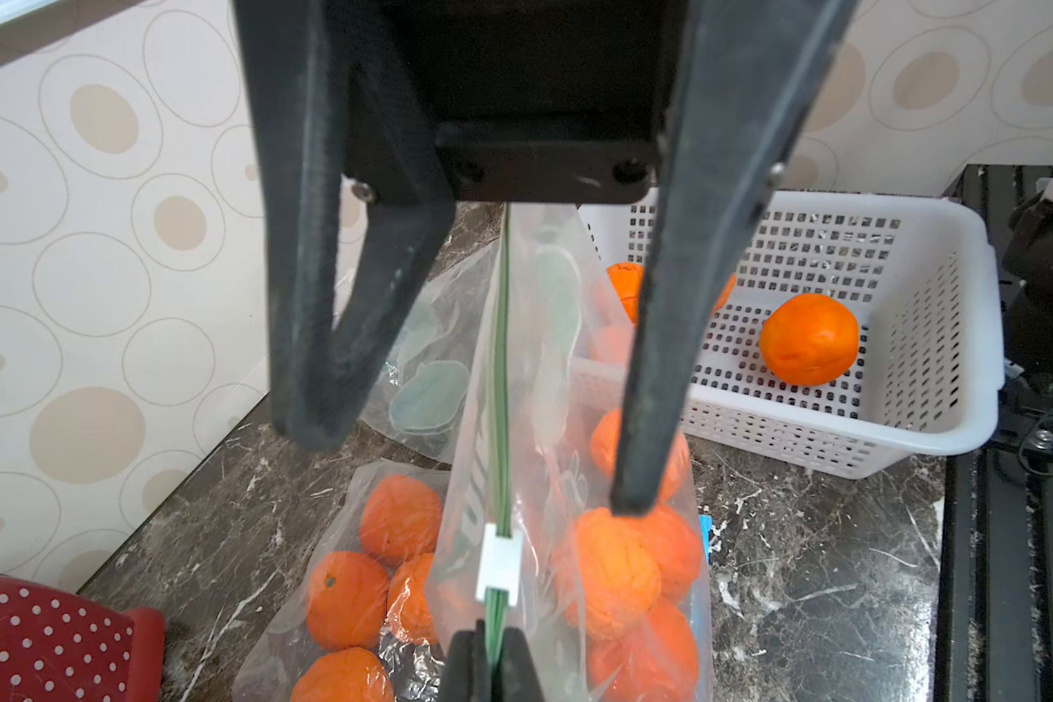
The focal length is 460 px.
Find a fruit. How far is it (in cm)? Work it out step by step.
Location: (347, 582)
Edges: (308, 599), (385, 603)
Span in pixels = sqrt((385 - 308)^2 + (603 - 599)^2) = 77 px
Real span ≈ 6.0 cm
Depth = focal length * real span / span in pixels = 460 * 6.0 / 77 = 35.8 cm
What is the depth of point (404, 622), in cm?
35.4
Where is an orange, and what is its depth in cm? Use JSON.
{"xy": [343, 700], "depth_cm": 32.1}
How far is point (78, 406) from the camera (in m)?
0.513
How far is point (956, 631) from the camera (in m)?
0.306
